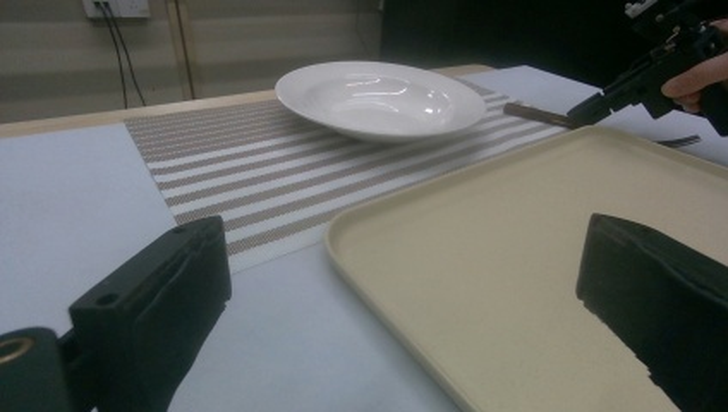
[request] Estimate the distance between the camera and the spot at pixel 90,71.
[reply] Close to 1139 millimetres.
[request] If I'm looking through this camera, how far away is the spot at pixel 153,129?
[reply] 343 millimetres or so.
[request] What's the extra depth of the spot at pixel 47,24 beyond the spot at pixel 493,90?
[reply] Approximately 503 millimetres.
